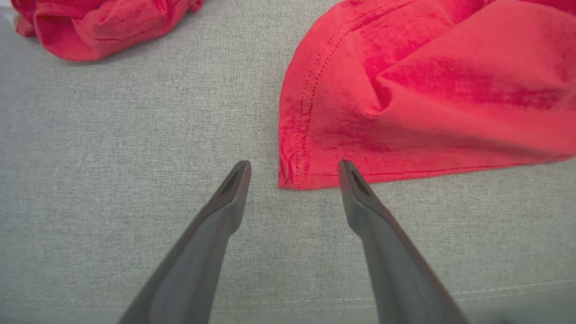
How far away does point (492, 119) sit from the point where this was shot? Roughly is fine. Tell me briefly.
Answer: Roughly 13 centimeters.
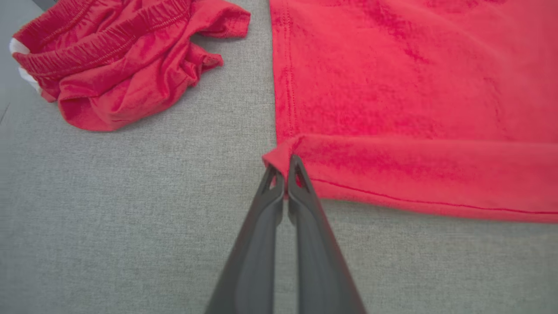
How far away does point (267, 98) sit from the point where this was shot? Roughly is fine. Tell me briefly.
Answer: Roughly 19 centimeters.
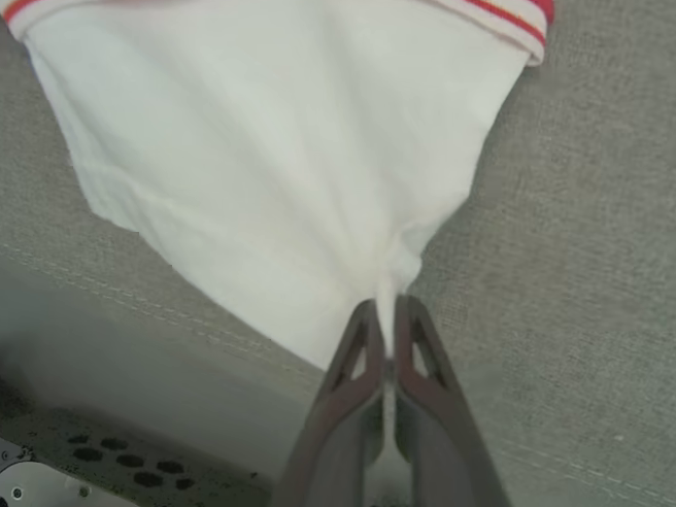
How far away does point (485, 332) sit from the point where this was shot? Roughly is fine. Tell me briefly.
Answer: Roughly 17 centimeters.
